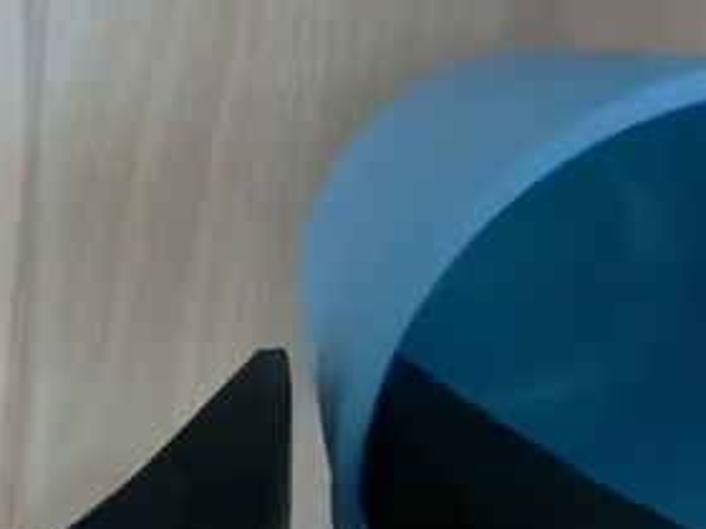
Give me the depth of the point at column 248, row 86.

15.9 centimetres

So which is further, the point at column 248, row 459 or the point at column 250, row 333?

the point at column 250, row 333

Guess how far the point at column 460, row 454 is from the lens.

7.5 centimetres

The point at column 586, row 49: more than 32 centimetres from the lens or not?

no

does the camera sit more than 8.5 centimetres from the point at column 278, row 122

yes

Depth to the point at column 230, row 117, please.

16.0 centimetres

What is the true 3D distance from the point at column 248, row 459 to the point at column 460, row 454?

1.9 centimetres

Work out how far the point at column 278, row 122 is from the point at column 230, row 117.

1.0 centimetres

